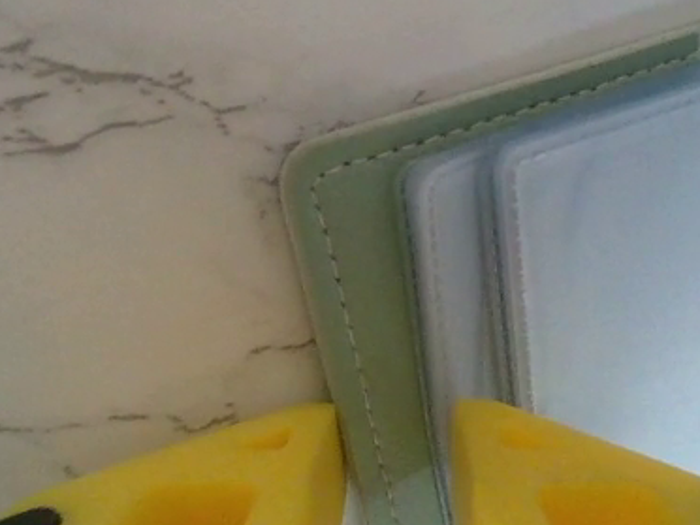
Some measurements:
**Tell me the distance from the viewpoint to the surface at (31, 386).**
0.075 m.

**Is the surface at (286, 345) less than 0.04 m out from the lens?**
No.

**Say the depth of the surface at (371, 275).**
0.082 m.

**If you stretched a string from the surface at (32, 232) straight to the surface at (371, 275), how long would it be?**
0.035 m.

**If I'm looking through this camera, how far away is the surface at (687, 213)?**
0.092 m.

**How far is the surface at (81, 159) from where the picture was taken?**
0.069 m.

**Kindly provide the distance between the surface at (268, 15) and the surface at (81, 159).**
0.022 m.

